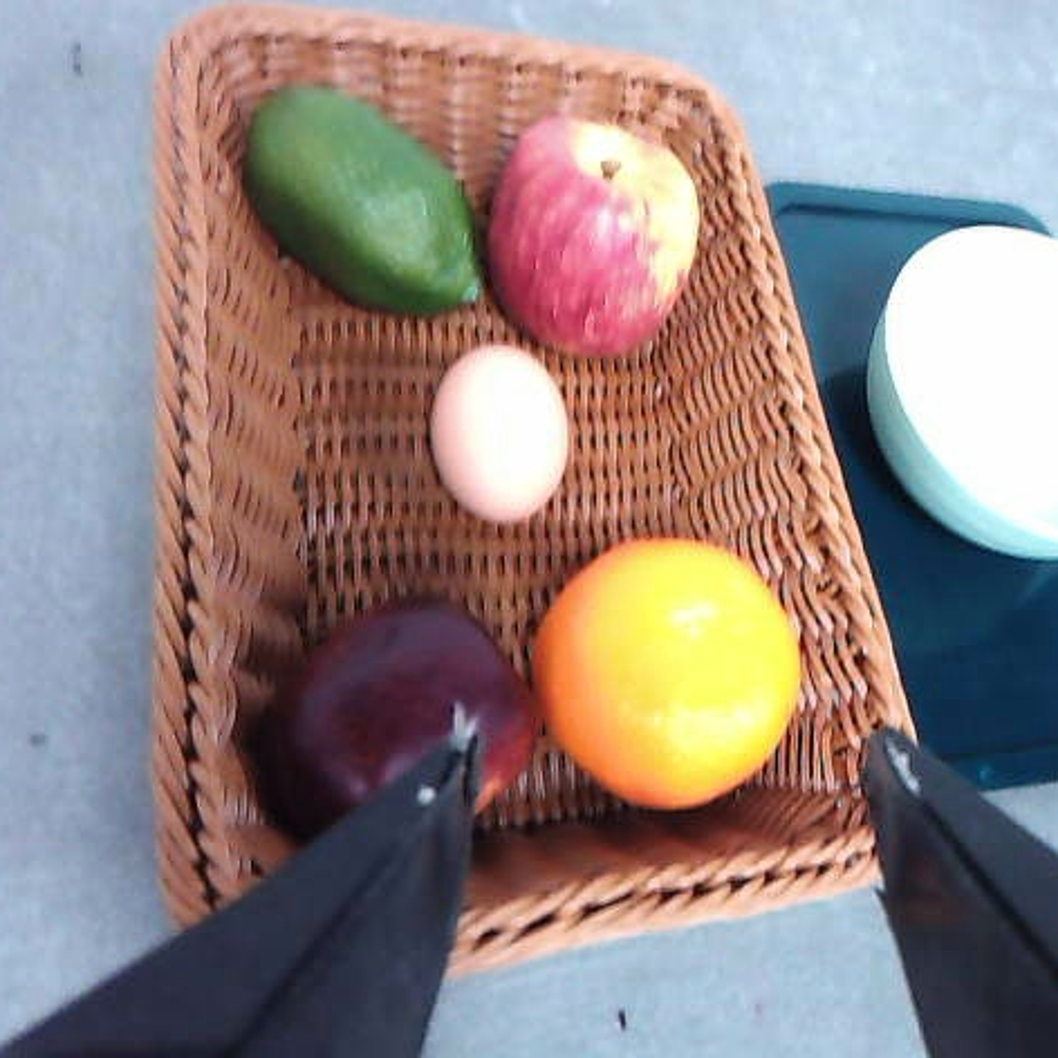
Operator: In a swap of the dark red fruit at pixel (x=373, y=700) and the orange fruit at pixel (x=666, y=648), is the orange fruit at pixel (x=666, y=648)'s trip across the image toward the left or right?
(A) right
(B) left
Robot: B
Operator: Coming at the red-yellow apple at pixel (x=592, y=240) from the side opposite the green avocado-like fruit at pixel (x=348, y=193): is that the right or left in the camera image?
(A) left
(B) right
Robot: B
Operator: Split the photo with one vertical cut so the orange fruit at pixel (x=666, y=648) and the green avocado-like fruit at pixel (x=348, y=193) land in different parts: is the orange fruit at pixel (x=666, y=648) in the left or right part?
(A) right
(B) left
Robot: A
